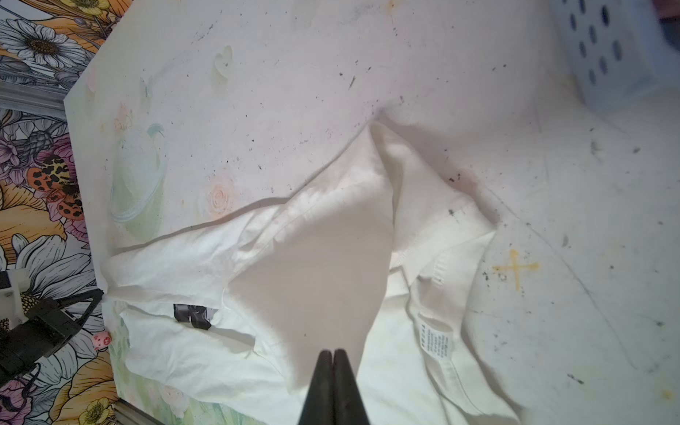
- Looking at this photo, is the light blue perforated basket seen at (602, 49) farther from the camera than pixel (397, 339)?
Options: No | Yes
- No
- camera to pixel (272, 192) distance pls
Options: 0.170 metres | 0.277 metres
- 0.277 metres
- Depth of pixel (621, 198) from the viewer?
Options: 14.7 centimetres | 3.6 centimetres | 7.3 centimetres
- 14.7 centimetres
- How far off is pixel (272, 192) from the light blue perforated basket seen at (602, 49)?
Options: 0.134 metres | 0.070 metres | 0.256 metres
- 0.256 metres
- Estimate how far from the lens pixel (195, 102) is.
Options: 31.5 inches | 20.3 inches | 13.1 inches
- 13.1 inches
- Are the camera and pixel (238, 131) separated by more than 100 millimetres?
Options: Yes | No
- Yes
